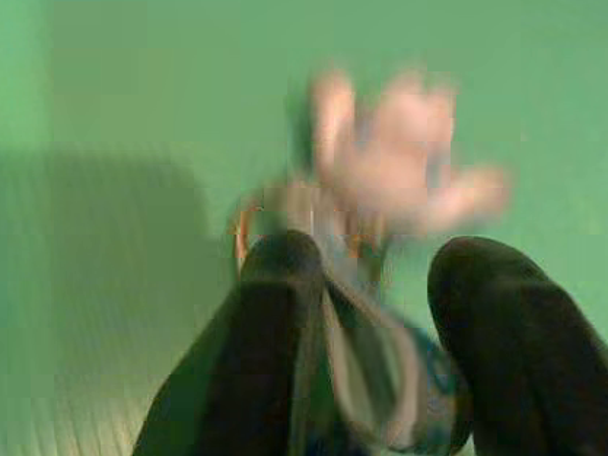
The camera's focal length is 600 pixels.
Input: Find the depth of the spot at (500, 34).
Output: 17.9 cm
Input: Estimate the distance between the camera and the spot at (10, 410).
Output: 10.9 cm
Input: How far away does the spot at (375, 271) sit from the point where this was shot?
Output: 13.1 cm
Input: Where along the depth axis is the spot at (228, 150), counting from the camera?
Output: 13.9 cm
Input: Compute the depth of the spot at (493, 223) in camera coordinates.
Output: 14.4 cm
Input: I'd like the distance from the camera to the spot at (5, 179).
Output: 12.7 cm
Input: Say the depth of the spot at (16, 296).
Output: 11.7 cm
